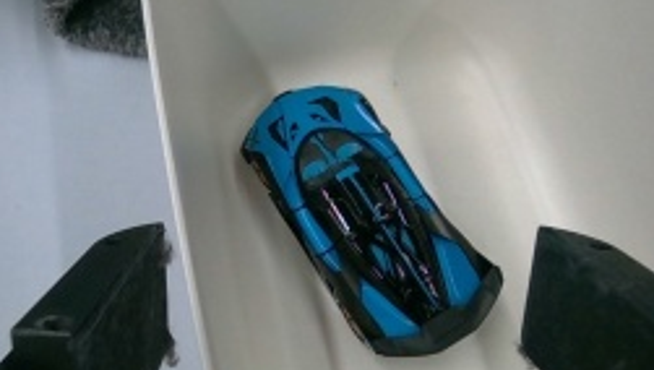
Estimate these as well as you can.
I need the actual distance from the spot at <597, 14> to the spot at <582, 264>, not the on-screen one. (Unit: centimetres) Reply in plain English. The Euclidean distance from the spot at <597, 14> to the spot at <582, 264> measures 21.9 cm.
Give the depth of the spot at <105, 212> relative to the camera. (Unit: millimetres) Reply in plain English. Along the camera's viewing axis, the spot at <105, 212> is 291 mm out.
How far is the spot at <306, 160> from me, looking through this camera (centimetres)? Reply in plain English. Along the camera's viewing axis, the spot at <306, 160> is 27.8 cm out.
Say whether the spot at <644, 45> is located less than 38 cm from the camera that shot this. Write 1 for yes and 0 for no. 1
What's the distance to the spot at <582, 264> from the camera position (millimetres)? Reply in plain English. Relative to the camera, the spot at <582, 264> sits at a depth of 87 mm.
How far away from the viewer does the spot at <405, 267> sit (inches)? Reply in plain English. Relative to the camera, the spot at <405, 267> sits at a depth of 10.1 in.
